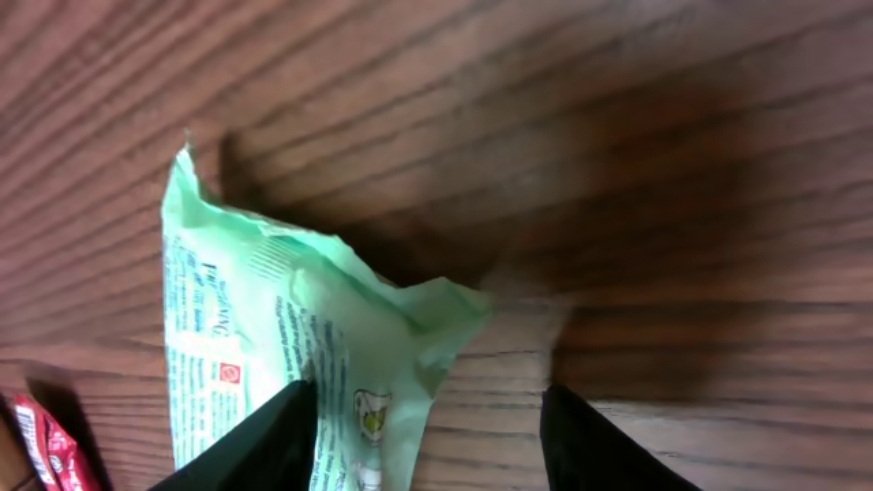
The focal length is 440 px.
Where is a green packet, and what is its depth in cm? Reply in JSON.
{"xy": [283, 314], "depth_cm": 9.6}
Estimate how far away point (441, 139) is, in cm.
9.3
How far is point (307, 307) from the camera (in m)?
0.093
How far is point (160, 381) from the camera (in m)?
0.153
